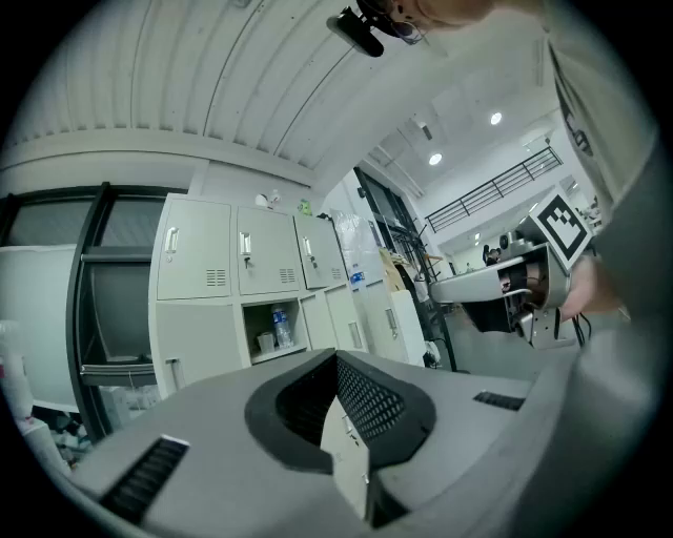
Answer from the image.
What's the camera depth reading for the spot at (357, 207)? About 232.5 centimetres from the camera.
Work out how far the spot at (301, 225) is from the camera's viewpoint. 83.9 centimetres, roughly.
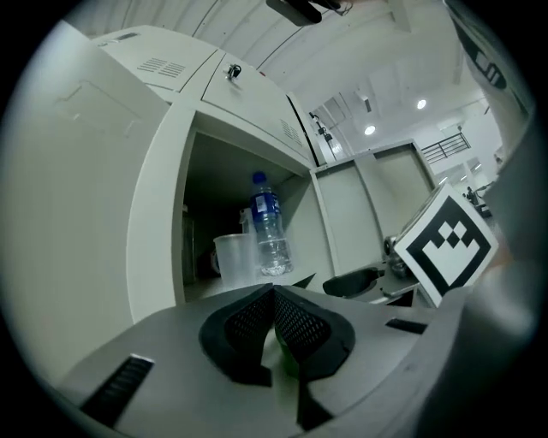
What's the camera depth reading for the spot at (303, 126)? About 36.0 centimetres from the camera.
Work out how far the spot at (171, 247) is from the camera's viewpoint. 7.3 centimetres, roughly.
